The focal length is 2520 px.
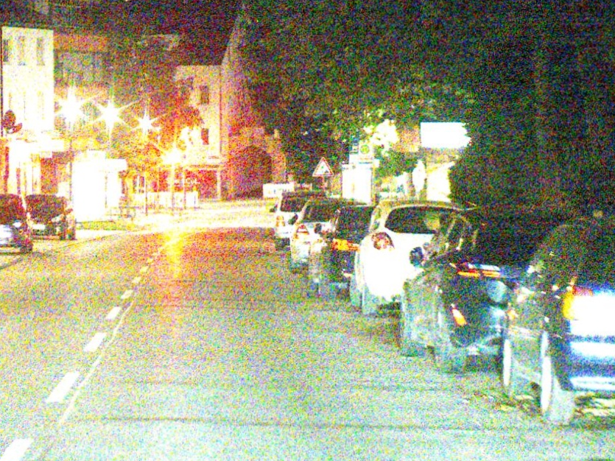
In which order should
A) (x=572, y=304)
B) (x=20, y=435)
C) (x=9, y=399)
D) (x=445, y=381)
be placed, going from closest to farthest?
(x=20, y=435)
(x=572, y=304)
(x=9, y=399)
(x=445, y=381)

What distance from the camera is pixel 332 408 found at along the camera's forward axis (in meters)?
17.8

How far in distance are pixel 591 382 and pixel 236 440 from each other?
2.83 metres

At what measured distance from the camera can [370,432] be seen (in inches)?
627

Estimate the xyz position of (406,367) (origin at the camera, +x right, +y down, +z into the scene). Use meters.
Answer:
(0.86, 1.19, 22.01)

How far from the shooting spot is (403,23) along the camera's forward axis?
136 feet

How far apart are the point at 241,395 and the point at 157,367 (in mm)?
2932

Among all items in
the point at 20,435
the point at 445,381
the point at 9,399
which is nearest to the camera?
the point at 20,435

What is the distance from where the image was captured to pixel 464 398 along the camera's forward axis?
18717 millimetres

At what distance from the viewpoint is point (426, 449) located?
49.3 feet

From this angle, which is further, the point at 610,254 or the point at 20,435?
the point at 610,254

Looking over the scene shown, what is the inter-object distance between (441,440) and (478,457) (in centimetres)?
94

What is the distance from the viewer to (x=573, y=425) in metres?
16.9

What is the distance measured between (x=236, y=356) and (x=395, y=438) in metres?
7.68

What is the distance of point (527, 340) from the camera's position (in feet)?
64.7

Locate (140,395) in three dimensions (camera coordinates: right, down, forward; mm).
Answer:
(-1247, 1219, 18789)

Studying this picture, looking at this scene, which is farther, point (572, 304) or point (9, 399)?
point (9, 399)

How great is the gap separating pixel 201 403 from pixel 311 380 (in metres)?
2.46

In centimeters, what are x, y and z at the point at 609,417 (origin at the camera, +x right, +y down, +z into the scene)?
(209, 129, 1759)

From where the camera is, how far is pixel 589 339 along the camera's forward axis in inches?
662

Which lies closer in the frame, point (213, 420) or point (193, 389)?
point (213, 420)

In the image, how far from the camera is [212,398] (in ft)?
60.4

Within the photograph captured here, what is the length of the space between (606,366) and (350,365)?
18.5 ft
